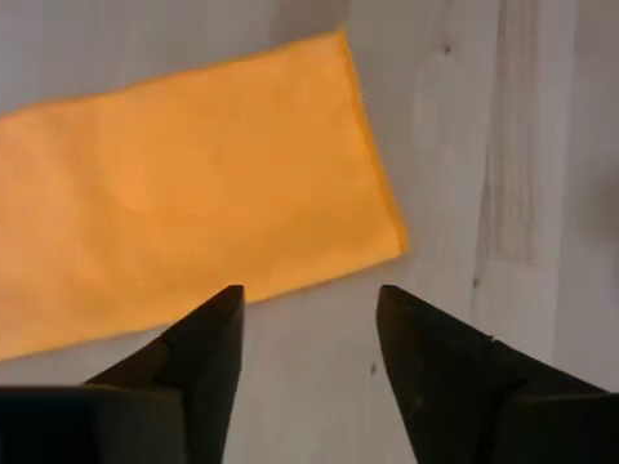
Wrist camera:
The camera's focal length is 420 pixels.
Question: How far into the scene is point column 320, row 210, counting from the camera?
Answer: About 0.243 m

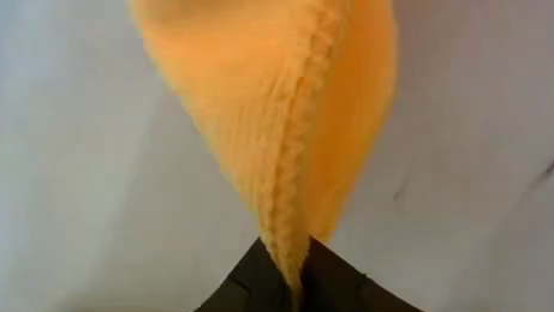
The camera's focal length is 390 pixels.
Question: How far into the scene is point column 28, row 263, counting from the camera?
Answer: About 0.198 m

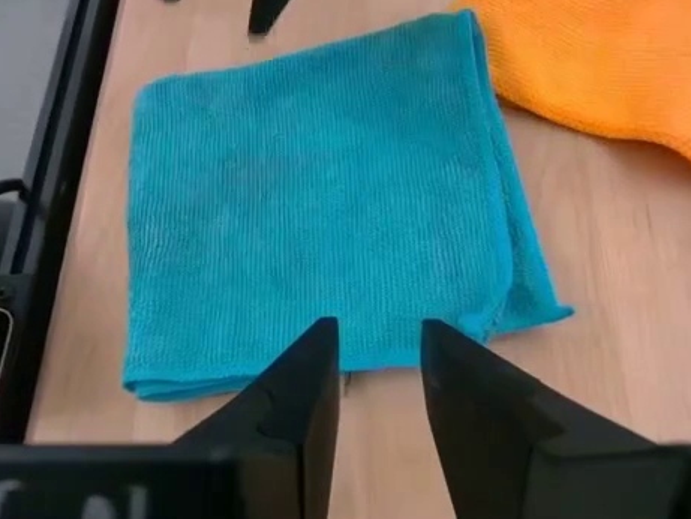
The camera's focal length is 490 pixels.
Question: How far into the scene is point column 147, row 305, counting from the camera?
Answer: About 0.193 m

